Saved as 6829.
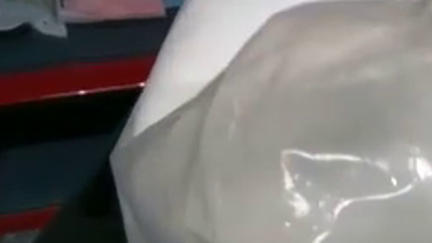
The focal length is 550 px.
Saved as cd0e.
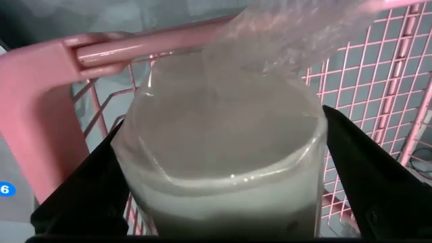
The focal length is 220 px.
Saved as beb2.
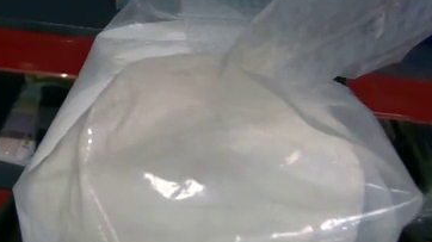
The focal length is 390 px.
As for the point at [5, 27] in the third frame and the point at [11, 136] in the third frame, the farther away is the point at [11, 136] in the third frame.
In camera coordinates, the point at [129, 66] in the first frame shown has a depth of 671mm.
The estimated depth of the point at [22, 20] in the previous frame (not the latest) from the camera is 626mm.
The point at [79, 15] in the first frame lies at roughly 666mm from the camera.
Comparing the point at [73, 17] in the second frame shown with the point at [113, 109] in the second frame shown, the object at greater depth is the point at [113, 109] in the second frame shown.
